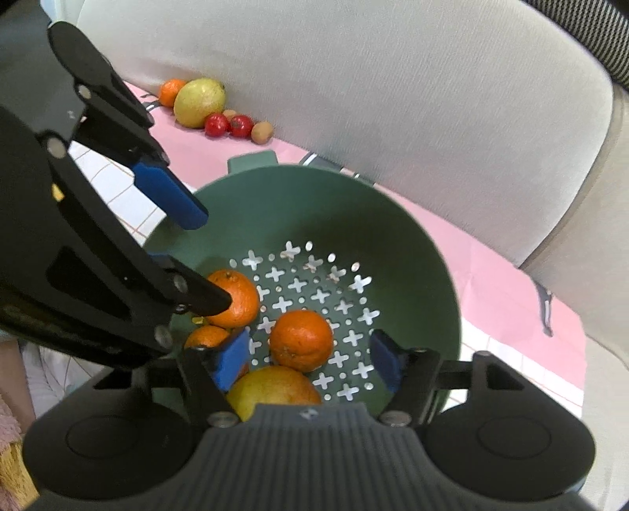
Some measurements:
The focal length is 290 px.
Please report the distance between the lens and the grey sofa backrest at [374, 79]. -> Roughly 218 mm
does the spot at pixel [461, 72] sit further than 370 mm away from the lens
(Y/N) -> N
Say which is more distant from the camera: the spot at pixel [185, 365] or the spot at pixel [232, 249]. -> The spot at pixel [232, 249]
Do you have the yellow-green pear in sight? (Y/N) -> Y
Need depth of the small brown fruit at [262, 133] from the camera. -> Roughly 286 mm
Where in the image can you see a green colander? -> [417, 252]
